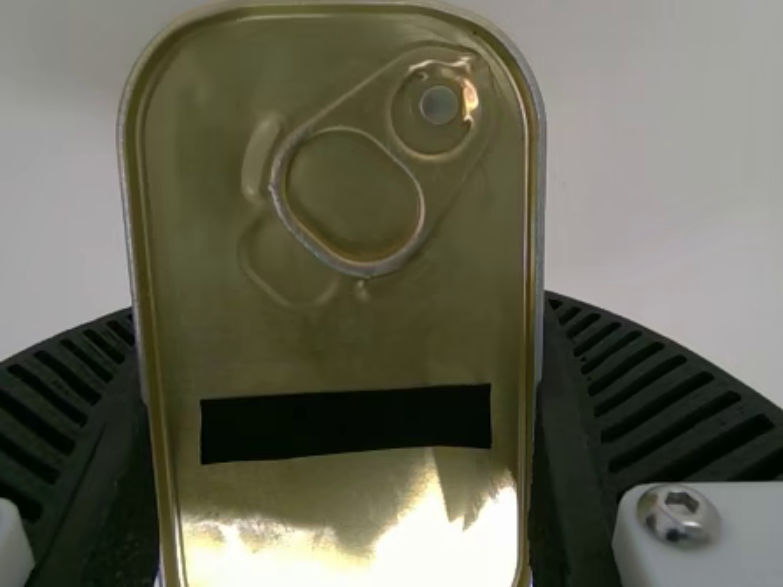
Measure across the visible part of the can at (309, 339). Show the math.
Physical span ≈ 5.5 cm
Edges: (139, 339), (540, 339)
Span in pixels = 540 − 139 = 401 px
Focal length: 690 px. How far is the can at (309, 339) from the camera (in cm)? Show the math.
Distance = focal length × physical span ÷ span in pixels = 690 × 5.5 ÷ 401 = 9.5 cm
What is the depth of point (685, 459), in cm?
7.7
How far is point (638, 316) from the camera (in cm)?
25.1
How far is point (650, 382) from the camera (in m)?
0.093
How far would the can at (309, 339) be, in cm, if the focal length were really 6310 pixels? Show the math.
Distance = focal length × physical span ÷ span in pixels = 6310 × 5.5 ÷ 401 = 86.5 cm
